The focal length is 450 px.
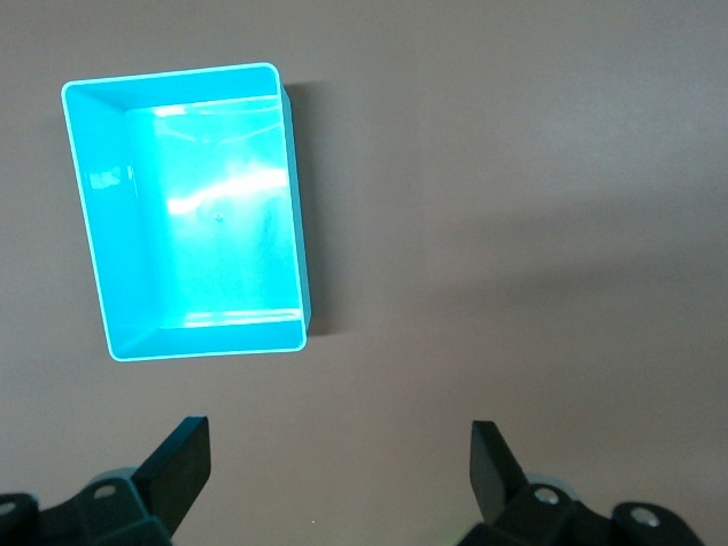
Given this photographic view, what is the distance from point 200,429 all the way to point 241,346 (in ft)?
1.372

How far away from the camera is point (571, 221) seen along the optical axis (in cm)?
58.3

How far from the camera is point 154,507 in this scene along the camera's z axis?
0.376ft

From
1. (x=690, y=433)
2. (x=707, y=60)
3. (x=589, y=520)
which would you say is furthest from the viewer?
(x=690, y=433)

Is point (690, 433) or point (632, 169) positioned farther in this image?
point (690, 433)

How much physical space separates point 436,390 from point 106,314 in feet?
1.440

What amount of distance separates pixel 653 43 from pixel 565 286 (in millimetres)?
319

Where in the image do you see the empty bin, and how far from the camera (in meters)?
[93, 226], 0.528 meters

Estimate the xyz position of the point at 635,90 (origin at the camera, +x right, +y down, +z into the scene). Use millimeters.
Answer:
(342, -230, 554)

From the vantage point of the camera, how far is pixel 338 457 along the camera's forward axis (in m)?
0.650

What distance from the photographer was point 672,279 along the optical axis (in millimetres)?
590

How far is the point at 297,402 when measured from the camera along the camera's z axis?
2.096 feet

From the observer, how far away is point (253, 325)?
61.6 cm

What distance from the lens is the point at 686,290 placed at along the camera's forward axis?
0.592 meters

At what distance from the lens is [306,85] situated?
568 millimetres

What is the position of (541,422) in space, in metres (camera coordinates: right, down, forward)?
(0.255, 0.215, 0.630)

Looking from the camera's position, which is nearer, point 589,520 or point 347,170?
point 589,520

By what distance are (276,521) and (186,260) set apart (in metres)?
0.415
